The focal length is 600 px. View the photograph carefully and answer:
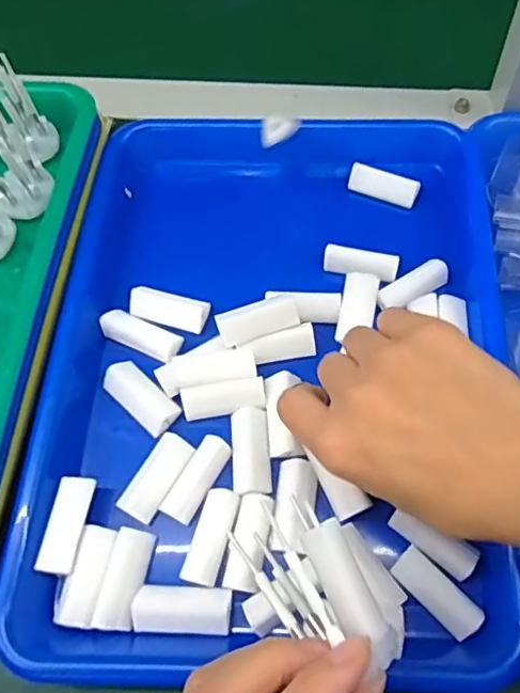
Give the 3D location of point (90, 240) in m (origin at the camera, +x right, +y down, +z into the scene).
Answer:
(-0.103, -0.066, 0.382)

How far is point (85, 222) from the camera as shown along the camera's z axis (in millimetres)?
384

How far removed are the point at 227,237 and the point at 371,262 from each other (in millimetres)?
105

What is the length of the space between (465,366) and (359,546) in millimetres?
116

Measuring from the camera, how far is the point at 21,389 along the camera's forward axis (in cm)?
33.2

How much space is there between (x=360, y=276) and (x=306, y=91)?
6.97 inches

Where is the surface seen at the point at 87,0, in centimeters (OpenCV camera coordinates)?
(-30.6, -63.0, 110.6)

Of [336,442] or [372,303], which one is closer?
[336,442]

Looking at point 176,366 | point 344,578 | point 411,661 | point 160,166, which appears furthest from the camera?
point 160,166

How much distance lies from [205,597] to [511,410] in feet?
0.572

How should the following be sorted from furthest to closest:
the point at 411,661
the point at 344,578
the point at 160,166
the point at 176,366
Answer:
the point at 160,166 → the point at 176,366 → the point at 411,661 → the point at 344,578

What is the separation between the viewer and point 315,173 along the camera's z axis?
412 mm

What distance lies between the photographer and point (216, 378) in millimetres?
339

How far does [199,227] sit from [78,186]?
79 mm

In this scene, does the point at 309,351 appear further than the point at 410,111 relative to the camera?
No

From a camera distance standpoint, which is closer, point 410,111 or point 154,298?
point 154,298

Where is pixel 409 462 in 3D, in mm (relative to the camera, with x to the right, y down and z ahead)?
(61, 46, 234)

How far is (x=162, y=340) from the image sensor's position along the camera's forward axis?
0.359 meters

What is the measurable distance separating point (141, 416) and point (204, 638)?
0.390ft

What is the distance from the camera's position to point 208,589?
301 mm

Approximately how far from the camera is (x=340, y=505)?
0.310 meters

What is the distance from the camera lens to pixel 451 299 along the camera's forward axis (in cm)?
34.0

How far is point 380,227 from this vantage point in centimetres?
38.6
